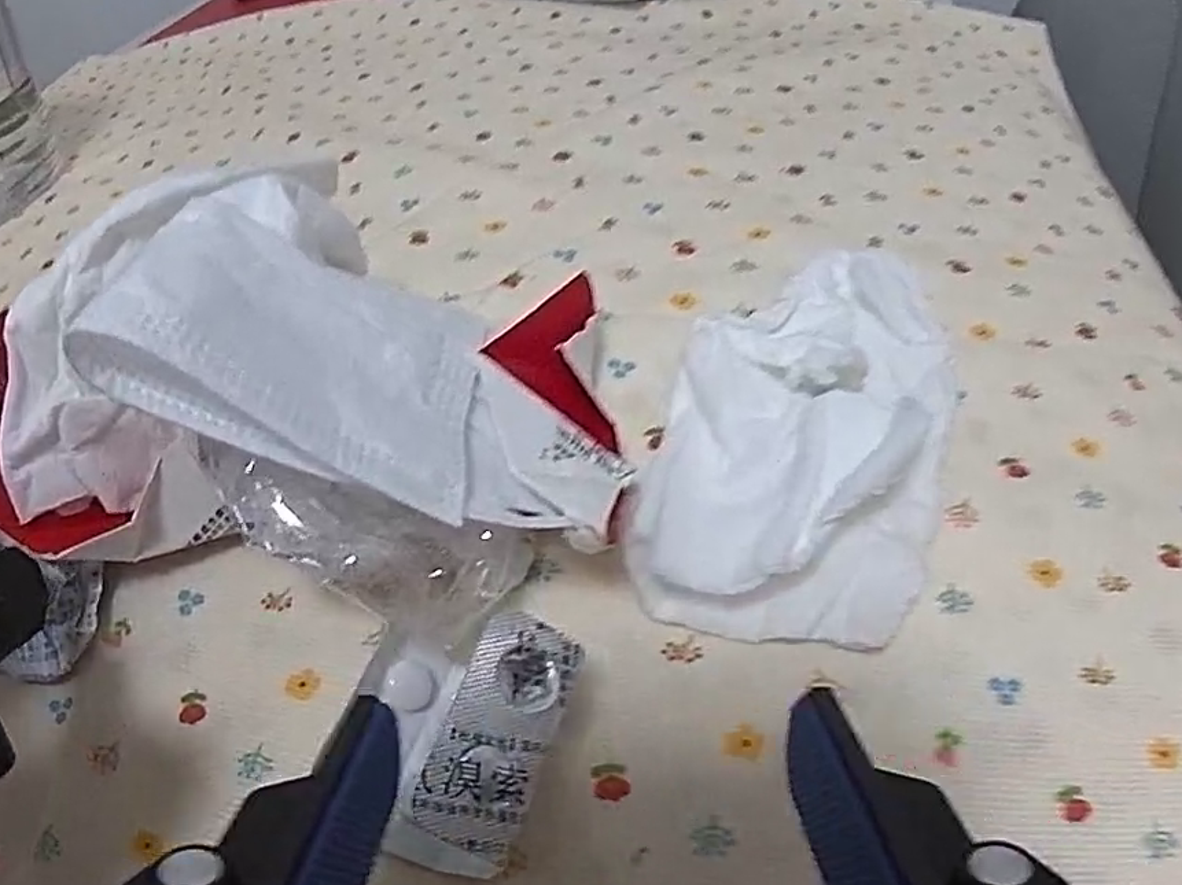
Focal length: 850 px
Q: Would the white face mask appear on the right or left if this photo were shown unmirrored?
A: left
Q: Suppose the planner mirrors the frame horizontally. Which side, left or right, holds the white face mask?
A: right
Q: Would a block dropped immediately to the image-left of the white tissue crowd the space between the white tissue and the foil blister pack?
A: yes
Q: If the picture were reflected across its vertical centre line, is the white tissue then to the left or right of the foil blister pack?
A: left
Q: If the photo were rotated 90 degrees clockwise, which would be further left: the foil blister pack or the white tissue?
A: the foil blister pack
